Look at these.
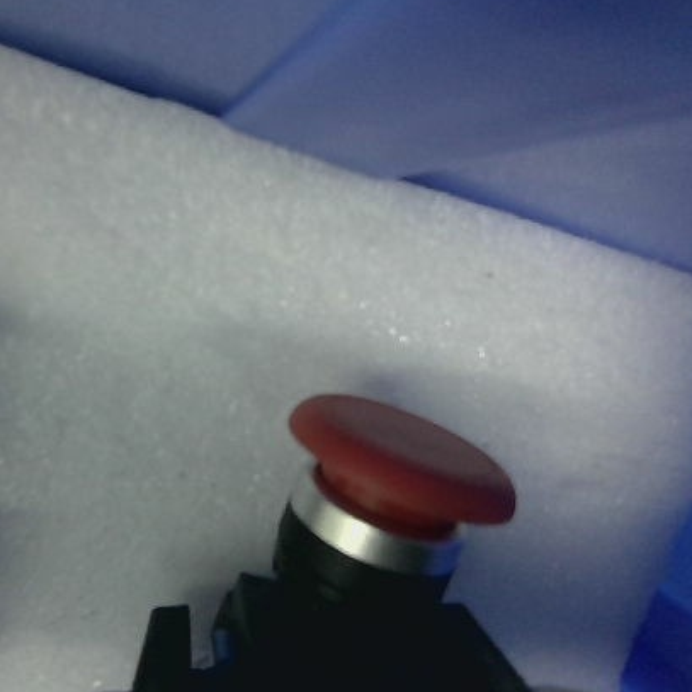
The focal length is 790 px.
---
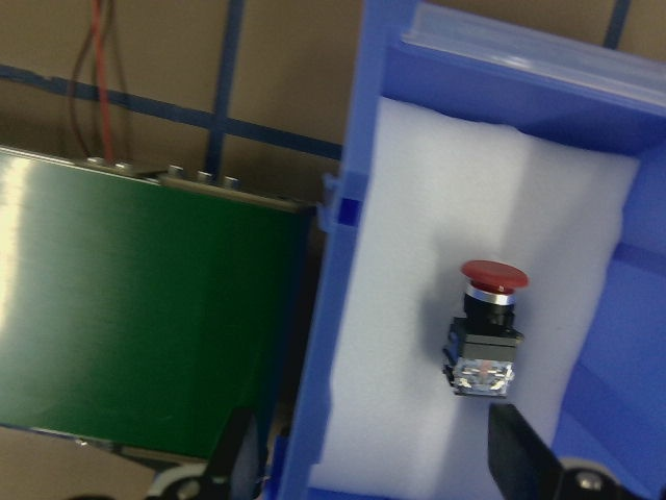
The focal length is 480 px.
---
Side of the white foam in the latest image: right.
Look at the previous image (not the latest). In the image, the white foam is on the left.
